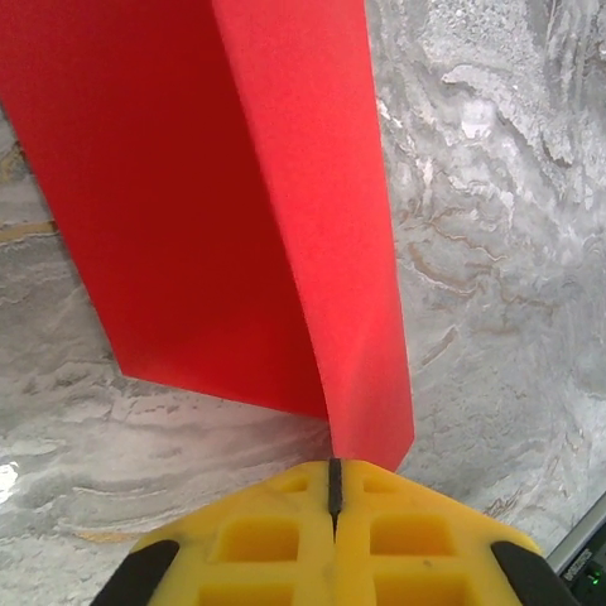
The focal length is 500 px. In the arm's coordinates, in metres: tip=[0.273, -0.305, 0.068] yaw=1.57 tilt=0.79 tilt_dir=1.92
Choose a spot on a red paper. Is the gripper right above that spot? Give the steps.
Red paper: at (260, 110)
Where the gripper would land: (192, 405)
Offset right in the image: about -0.012 m (measured parallel to the ground, though from here the point appears right of the landing spot)
Offset up in the image: about 0.067 m
Image right, in the arm's axes = (cos(yaw), sin(yaw)) = (cos(1.57), sin(1.57)) = (0.001, 1.000)
Image up, in the arm's axes = (-sin(yaw), cos(yaw)) = (-1.000, 0.001)
Move = offset right * image right + offset up * image up = -0.012 * (0.001, 1.000) + 0.067 * (-1.000, 0.001) = (-0.067, -0.012) m
Target = tip + move = (0.273, -0.305) + (-0.067, -0.012) = (0.206, -0.317) m
Distance to move = sqrt((-0.067)^2 + (-0.012)^2) = 0.068 m
Lined up (within 0.02 m)? 0.068 >= 0.02, so no
